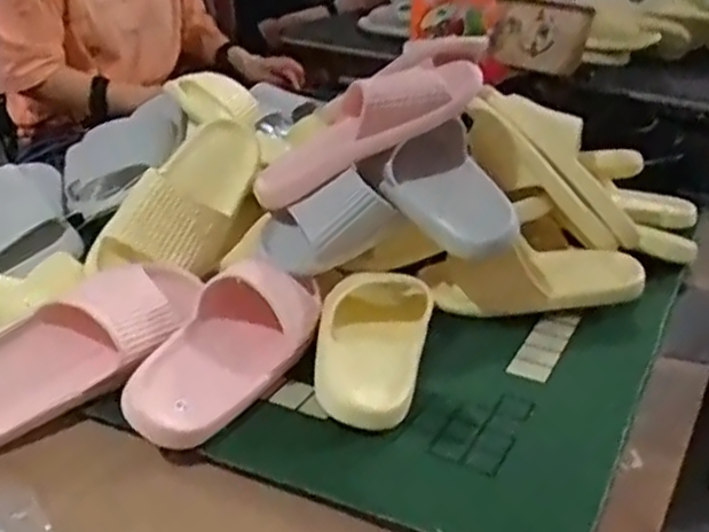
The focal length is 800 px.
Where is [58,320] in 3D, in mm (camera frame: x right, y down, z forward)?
(-258, 48, 712)

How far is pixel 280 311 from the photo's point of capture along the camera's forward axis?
2.427 feet

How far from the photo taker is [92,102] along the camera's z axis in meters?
1.48

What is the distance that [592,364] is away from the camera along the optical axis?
815 mm

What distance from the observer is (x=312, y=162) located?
84.4 cm

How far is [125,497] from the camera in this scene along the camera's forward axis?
2.003 feet

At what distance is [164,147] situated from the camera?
1.05m

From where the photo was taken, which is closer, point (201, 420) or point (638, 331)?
point (201, 420)

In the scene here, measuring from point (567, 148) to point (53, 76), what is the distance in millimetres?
963

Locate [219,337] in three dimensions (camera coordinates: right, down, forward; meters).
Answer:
(-0.122, 0.065, 0.732)

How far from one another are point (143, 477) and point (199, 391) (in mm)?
89

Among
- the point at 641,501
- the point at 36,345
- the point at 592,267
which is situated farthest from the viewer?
the point at 592,267

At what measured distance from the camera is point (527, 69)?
1496mm

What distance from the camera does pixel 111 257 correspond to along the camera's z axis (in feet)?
2.67

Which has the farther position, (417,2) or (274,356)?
(417,2)

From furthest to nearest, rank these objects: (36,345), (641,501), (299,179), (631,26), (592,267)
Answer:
(631,26) > (592,267) > (299,179) > (36,345) > (641,501)

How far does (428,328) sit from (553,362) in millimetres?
132

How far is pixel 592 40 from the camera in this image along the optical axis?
1770mm

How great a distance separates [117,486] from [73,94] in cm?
102.8

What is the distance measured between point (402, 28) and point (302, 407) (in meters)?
1.27

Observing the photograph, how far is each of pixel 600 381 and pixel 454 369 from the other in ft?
0.53

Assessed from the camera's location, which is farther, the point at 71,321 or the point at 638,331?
the point at 638,331

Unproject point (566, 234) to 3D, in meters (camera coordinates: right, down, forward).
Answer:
(0.275, -0.041, 1.022)
